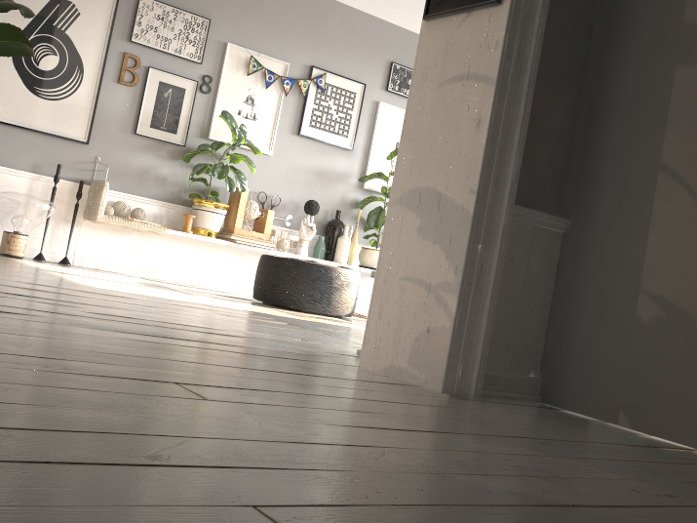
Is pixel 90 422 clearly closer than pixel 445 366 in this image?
Yes

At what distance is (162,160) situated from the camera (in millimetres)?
6625

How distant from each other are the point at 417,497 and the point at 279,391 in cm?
79

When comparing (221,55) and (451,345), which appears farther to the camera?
(221,55)

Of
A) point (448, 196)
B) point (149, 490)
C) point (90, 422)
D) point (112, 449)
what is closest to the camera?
point (149, 490)

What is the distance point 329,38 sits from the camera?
7372 mm

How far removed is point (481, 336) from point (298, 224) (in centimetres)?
490

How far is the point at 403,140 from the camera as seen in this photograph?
2.87 m

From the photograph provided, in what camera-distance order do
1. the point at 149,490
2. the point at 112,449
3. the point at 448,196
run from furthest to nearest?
the point at 448,196, the point at 112,449, the point at 149,490

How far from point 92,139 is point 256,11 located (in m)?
1.74

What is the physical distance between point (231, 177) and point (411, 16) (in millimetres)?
2371

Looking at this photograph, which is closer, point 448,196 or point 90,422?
point 90,422

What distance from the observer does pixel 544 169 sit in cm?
275

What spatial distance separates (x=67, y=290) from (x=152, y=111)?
3.00m

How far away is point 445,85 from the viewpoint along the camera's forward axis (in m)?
2.73

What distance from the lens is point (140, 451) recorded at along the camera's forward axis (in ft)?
3.84

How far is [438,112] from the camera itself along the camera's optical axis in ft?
8.99

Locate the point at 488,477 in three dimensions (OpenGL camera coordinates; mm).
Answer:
(230, -352, -1431)

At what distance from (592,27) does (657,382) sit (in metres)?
1.18

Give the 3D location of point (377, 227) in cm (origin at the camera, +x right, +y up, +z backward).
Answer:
(25, 29, -744)

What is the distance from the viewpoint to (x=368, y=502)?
1.13m

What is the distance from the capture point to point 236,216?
6.75m

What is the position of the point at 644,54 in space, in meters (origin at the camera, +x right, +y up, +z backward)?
(0.92, 0.65, -2.66)
